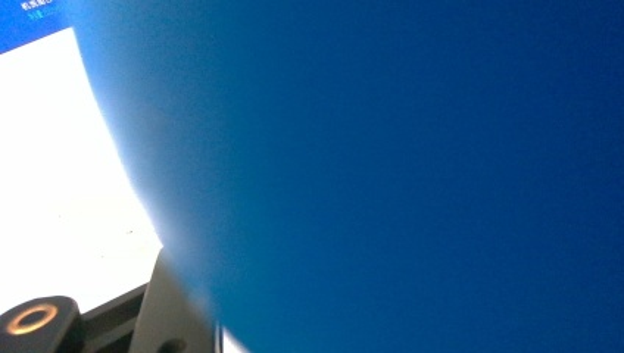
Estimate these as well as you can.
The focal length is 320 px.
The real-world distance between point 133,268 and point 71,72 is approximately 8.2 inches.
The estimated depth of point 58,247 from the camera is 6.6 inches.
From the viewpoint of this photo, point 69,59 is 11.1 inches away.
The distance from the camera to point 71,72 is 10.6 inches.
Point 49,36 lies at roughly 12.1 inches from the camera.
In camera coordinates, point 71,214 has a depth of 7.1 inches.
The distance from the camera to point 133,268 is 6.3 inches.
